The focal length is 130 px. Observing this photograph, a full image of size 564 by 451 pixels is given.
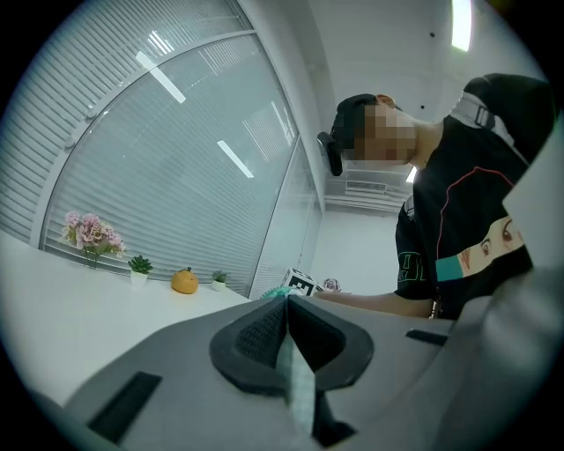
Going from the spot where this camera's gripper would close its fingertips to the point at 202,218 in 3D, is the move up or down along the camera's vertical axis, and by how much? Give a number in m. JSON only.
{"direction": "up", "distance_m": 0.094}

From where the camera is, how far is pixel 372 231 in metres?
2.860

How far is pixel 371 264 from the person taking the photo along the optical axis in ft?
8.611

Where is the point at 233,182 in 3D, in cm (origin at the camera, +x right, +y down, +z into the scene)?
(-26.9, -24.2, 68.3)

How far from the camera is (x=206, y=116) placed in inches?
17.50

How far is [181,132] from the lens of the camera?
0.377 metres

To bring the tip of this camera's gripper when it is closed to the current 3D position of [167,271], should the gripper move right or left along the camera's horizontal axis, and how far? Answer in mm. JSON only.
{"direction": "left", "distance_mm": 465}

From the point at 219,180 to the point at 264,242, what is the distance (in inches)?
22.89

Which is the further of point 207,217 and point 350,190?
point 350,190

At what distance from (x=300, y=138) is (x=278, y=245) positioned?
1247mm

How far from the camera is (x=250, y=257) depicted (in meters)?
0.903

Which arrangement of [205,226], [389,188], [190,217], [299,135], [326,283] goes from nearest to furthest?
[190,217] → [205,226] → [299,135] → [326,283] → [389,188]

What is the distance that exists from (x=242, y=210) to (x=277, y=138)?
2.264 ft

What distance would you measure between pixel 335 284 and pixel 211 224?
2109 millimetres

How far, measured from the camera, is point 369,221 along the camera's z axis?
2954 mm

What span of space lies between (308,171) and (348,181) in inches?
55.59

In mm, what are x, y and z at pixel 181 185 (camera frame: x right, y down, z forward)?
(-398, -162, 433)

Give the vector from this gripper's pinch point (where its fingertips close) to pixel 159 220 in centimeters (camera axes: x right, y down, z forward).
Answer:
(-45.3, -7.6, 27.0)

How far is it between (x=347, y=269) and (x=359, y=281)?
364mm

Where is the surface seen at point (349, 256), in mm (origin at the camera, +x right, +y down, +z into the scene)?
(1520, 689, 2842)

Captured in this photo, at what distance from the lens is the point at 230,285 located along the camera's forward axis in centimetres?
75.2

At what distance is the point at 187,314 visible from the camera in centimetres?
27.1

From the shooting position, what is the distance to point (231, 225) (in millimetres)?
713

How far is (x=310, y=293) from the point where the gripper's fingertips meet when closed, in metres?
0.178

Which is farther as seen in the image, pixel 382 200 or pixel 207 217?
pixel 382 200

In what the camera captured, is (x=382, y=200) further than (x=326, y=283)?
Yes

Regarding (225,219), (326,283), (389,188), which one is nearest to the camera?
(225,219)
